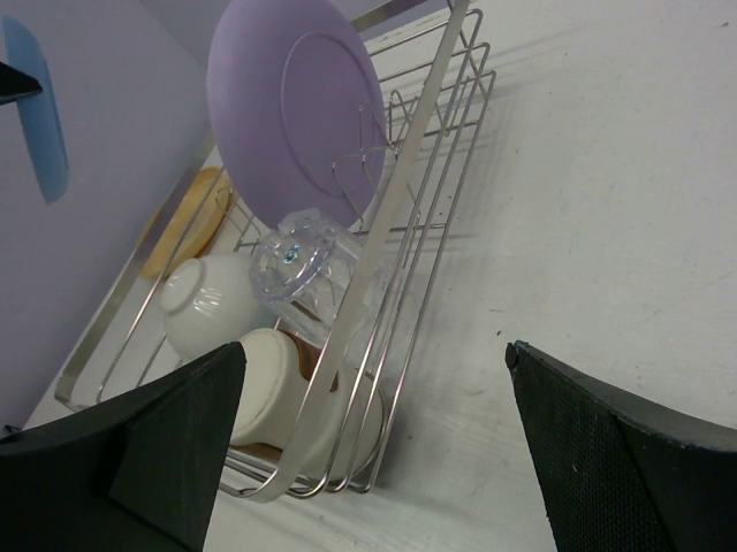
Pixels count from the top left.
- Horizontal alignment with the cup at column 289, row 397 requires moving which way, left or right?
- Left.
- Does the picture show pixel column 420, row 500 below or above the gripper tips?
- Below.
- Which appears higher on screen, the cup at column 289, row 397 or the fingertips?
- The fingertips.
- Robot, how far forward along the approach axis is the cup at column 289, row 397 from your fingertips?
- Approximately 1.8 cm.
